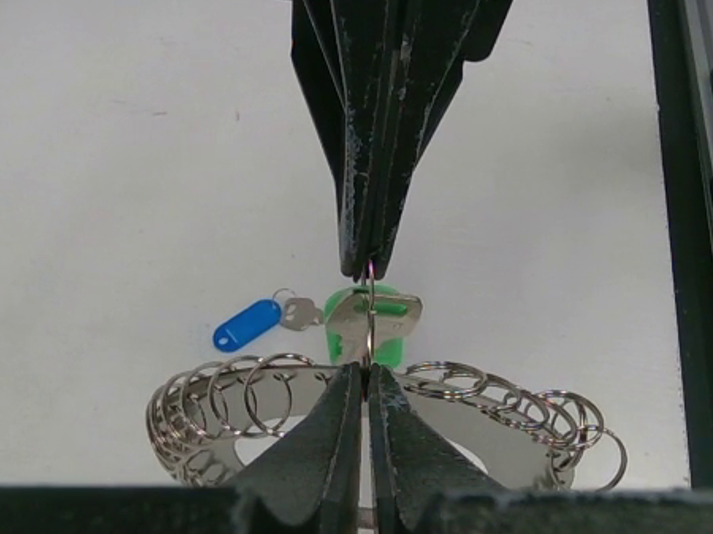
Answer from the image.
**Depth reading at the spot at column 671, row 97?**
0.536 metres

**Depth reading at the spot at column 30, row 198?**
0.486 metres

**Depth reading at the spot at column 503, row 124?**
0.517 metres

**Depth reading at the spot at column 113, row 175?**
0.498 metres

